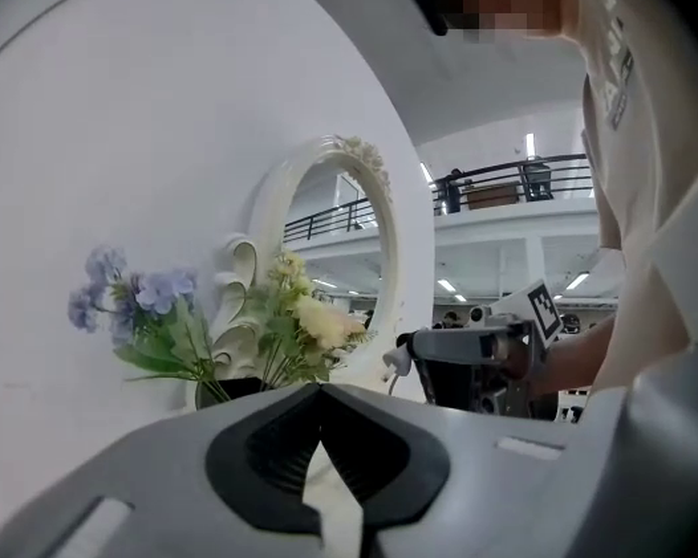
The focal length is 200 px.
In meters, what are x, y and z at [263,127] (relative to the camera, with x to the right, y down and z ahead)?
(-0.175, -0.333, 0.352)

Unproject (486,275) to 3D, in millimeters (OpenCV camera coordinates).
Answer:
(3347, -117, 4488)

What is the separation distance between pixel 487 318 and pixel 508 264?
4.543 metres

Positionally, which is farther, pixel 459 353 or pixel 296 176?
pixel 296 176

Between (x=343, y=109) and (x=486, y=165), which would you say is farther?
(x=486, y=165)

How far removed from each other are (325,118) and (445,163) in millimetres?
5858

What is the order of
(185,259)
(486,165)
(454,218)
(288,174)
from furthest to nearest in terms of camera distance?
(486,165), (454,218), (288,174), (185,259)

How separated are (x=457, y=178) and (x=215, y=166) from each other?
4.421 m

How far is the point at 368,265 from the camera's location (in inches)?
25.96

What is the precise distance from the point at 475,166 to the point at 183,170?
640.6 cm

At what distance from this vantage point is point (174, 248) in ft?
0.769

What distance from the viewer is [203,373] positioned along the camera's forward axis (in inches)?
7.12

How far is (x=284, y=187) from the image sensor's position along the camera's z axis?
349 millimetres

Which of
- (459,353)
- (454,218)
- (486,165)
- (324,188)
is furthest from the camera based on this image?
(486,165)

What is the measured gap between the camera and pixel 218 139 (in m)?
0.281

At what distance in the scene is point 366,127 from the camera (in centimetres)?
69.2

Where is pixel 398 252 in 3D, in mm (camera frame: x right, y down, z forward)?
(184, -98, 735)

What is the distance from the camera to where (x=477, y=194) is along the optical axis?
3.363m

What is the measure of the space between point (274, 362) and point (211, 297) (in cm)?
14.3

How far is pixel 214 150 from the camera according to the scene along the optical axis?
0.278m

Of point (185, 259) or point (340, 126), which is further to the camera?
point (340, 126)

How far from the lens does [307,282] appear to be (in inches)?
11.96

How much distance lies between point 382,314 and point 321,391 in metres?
0.612
